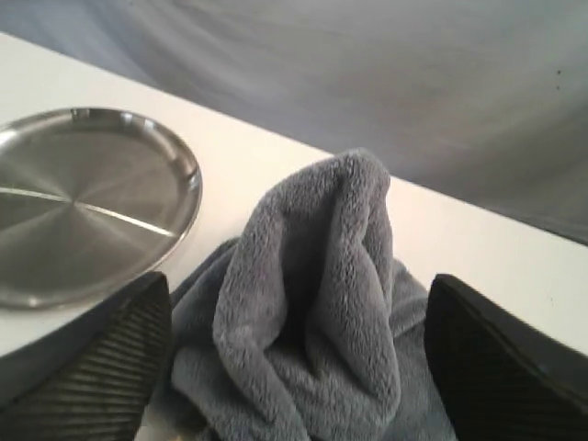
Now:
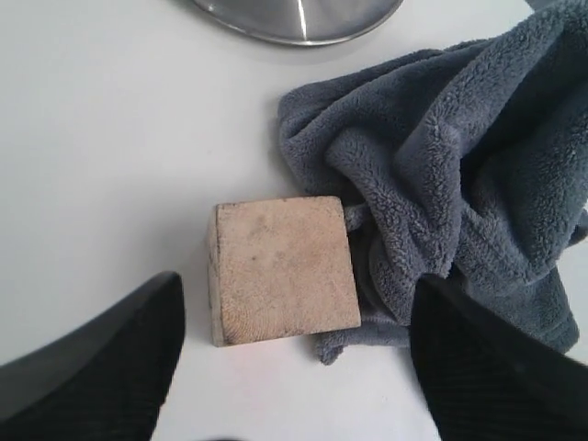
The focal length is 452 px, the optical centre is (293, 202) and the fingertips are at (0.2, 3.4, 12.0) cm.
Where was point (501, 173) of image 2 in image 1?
[317, 328]
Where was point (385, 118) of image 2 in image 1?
[204, 326]
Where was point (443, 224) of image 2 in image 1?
[274, 418]
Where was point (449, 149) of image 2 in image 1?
[243, 350]
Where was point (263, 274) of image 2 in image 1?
out of view
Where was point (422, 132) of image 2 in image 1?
[217, 344]
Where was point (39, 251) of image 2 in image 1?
out of view
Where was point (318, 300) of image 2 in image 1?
out of view
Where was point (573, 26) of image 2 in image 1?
[285, 207]
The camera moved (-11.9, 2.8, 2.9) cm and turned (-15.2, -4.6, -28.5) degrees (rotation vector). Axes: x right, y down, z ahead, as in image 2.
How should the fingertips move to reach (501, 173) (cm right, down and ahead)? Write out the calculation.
Same point in image 1: (317, 328)
Lens distortion: small
With the camera's turn undone = (317, 328) rotated by (15.2, 4.6, 28.5) degrees = (318, 215)
Parallax in x = 318 − 501 = -183 px
Pixels from centre = 318 − 293 = 25 px
Depth = (focal length × move right − pixels from centre × move ahead) ÷ parallax = (452 × (-11.9) − 25 × 2.9) ÷ (-183) = (-5378.8 − 72.5) ÷ (-183) = -5451.3 ÷ (-183) = 29.8 cm
Right of the camera = (x − centre x) × depth ÷ focal length = (501 − 293) × 29.8 ÷ 452 = 13.7 cm
Down from the camera = (y − centre y) × depth ÷ focal length = (173 − 202) × 29.8 ÷ 452 = -1.9 cm
From the fingertips = (right, down, depth) − fingertips = (13.7, -1.9, 29.8) − (0.2, 3.4, 12.0) = (13.5, -5.3, 17.8) cm
Is that point where the fingertips would close? no
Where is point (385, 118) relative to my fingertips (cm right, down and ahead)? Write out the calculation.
Same point in image 1: (204, 326)
Lens distortion: small
With the camera's turn undone = (204, 326) rotated by (15.2, 4.6, 28.5) degrees = (224, 161)
Parallax in x = 224 − 385 = -161 px
Pixels from centre = 224 − 293 = -69 px
Depth = (focal length × move right − pixels from centre × move ahead) ÷ parallax = (452 × (-11.9) − (-69) × 2.9) ÷ (-161) = (-5378.8 − (-200.1)) ÷ (-161) = -5178.7 ÷ (-161) = 32.2 cm
Right of the camera = (x − centre x) × depth ÷ focal length = (385 − 293) × 32.2 ÷ 452 = 6.6 cm
Down from the camera = (y − centre y) × depth ÷ focal length = (118 − 202) × 32.2 ÷ 452 = -6.0 cm
From the fingertips = (right, down, depth) − fingertips = (6.6, -6.0, 32.2) − (0.2, 3.4, 12.0) = (6.4, -9.4, 20.2) cm
Is that point where the fingertips would close? no
